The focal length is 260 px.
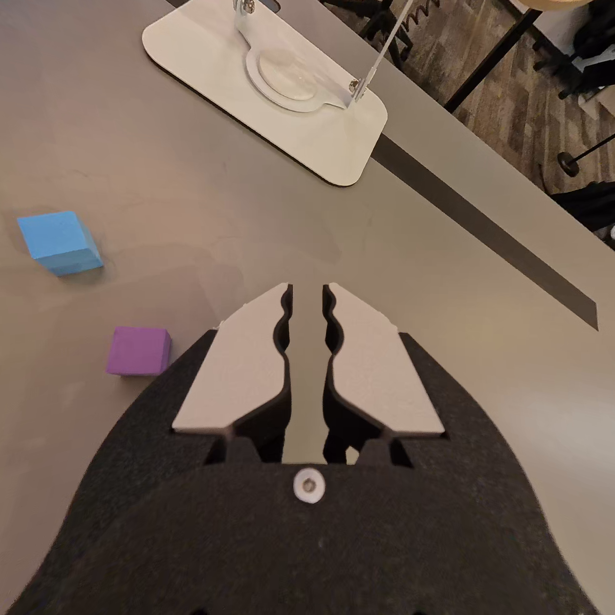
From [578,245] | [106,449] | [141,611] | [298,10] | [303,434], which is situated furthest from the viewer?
[578,245]

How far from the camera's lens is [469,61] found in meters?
2.164

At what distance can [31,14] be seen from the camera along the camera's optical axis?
0.197 m

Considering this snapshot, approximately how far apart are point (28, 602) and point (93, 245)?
0.174 m

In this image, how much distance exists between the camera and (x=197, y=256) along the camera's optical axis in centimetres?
19.3

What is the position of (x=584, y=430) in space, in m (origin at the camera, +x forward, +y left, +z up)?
(0.292, -0.313, -0.140)

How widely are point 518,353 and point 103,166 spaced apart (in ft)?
1.397

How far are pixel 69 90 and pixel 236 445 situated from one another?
0.284 meters

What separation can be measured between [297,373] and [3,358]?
16.8cm

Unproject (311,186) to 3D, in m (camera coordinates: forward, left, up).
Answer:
(0.250, -0.004, 0.117)

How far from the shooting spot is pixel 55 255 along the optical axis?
0.463ft

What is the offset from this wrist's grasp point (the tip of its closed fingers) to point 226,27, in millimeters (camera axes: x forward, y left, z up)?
(117, 82, 272)

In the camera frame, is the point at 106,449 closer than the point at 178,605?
No

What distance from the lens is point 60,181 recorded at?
0.570 ft

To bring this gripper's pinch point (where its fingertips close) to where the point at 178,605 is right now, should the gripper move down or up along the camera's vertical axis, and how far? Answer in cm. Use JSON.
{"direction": "down", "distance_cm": 5.3}

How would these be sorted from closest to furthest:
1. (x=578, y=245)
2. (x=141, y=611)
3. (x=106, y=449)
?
(x=141, y=611) < (x=106, y=449) < (x=578, y=245)

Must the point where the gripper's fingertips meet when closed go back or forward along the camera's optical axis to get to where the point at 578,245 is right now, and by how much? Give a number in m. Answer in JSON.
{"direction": "forward", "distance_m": 0.263}

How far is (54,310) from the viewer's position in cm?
15.4

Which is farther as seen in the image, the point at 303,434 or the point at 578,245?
the point at 578,245

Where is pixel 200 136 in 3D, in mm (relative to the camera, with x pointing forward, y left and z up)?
(221, 91, 147)

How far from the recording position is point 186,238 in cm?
19.3

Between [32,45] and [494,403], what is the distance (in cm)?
48.9

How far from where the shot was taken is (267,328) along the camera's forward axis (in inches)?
3.72

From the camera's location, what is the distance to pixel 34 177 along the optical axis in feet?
0.553

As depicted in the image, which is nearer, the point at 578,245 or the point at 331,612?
the point at 331,612

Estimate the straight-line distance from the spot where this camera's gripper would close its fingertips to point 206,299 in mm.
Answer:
86

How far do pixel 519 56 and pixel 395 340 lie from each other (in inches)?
164.75
